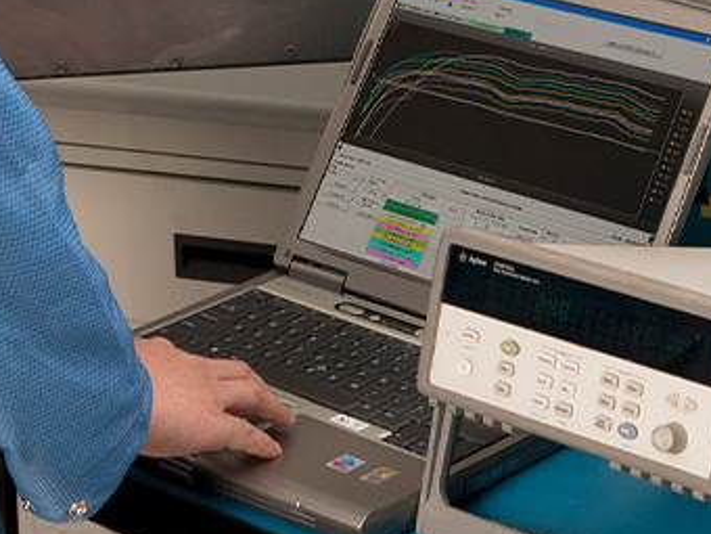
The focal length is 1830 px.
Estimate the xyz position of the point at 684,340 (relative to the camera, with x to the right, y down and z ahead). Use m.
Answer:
(0.19, 0.04, 1.05)

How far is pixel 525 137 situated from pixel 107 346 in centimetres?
50

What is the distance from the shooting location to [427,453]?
1262 mm

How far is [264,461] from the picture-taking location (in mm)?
1297

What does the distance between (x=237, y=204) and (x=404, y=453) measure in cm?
75

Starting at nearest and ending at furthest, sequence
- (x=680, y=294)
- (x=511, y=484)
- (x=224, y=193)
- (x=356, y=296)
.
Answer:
1. (x=680, y=294)
2. (x=511, y=484)
3. (x=356, y=296)
4. (x=224, y=193)

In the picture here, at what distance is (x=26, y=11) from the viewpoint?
1693mm

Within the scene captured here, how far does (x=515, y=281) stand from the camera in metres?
1.15

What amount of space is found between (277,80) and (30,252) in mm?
957

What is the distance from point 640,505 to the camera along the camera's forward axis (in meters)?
1.28

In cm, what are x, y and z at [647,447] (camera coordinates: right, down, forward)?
(17, 11, 107)

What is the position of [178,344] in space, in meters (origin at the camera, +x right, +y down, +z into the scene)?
(-0.14, 0.06, 1.48)

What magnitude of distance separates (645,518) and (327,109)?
30.4 inches

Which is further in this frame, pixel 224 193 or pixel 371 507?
pixel 224 193

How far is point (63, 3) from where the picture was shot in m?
1.70

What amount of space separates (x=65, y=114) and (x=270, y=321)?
0.65 metres

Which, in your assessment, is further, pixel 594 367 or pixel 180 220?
pixel 180 220

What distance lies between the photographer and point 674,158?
146 cm

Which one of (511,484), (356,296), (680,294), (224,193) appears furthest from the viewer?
(224,193)

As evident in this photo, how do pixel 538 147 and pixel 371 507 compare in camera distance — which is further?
pixel 538 147

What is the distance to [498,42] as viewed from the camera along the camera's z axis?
157cm

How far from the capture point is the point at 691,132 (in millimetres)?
1452

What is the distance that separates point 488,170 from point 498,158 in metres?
0.01
